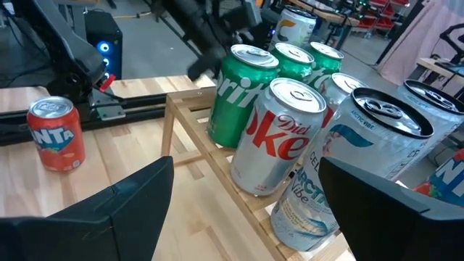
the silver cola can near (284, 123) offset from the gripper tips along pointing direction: 0.09 m
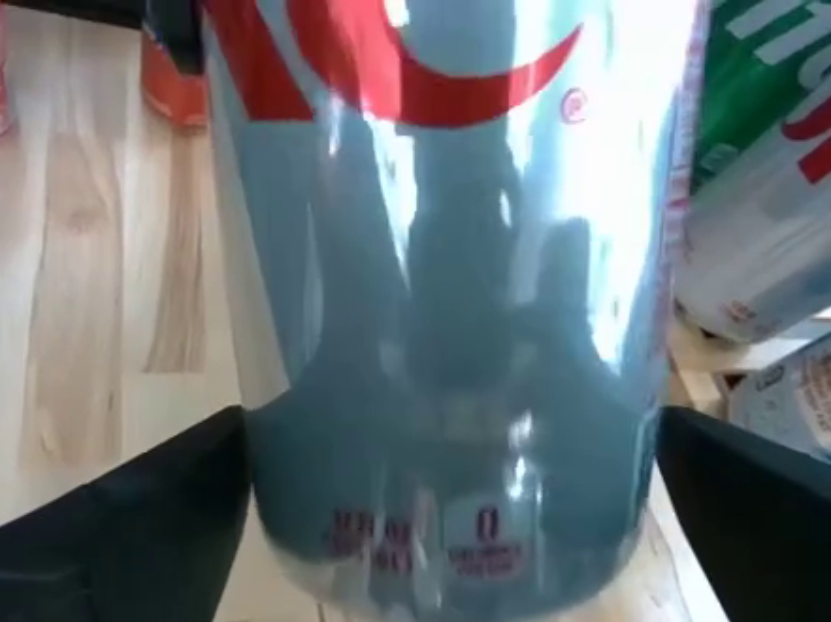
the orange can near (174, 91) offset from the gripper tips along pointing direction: 0.31 m
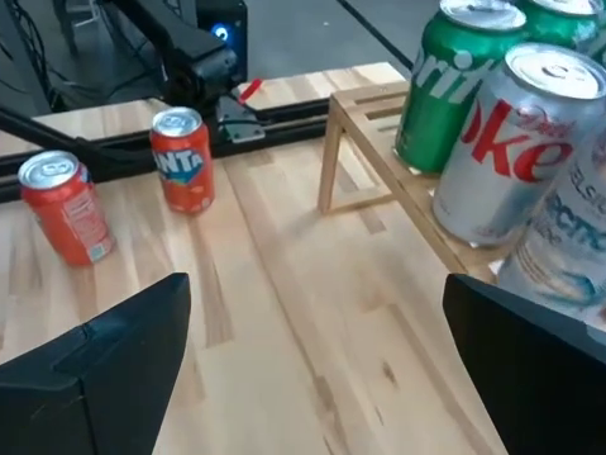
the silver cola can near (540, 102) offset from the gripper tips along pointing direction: 0.12 m
